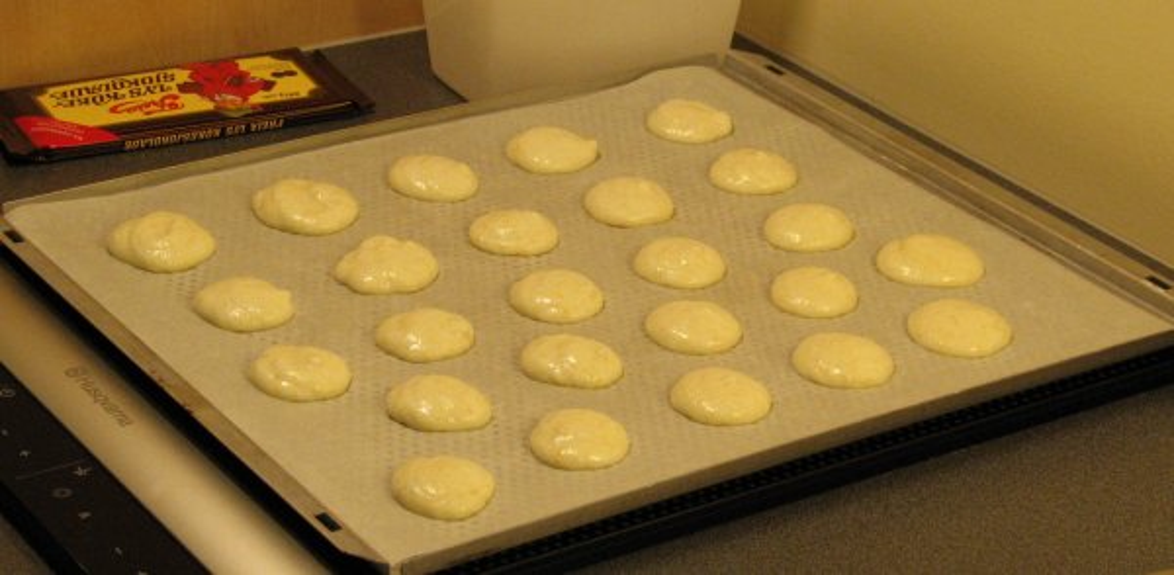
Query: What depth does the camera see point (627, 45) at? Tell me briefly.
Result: Measured from the camera, point (627, 45) is 51.9 in away.
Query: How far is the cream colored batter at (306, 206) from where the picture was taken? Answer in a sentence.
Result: Seen from the camera, the cream colored batter at (306, 206) lies at a depth of 46.1 in.
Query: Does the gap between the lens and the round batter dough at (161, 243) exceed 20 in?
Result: Yes.
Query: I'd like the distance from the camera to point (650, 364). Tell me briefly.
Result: In camera coordinates, point (650, 364) has a depth of 43.3 in.
